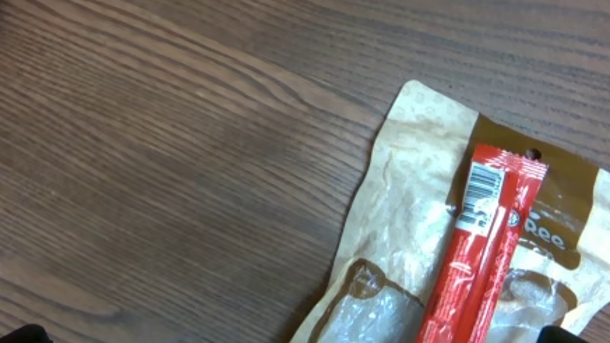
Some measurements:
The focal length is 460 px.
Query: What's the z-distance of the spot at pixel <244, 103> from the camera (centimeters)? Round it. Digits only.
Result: 26
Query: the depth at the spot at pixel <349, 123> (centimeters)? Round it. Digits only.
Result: 26
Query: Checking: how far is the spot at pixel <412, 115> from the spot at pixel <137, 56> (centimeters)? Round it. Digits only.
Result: 16
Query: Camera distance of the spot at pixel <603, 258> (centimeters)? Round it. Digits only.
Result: 23
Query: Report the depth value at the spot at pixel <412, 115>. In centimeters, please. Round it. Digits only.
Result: 25
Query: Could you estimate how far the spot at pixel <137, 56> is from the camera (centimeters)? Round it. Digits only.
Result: 26
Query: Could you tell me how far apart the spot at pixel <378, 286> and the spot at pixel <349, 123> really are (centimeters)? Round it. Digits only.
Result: 9
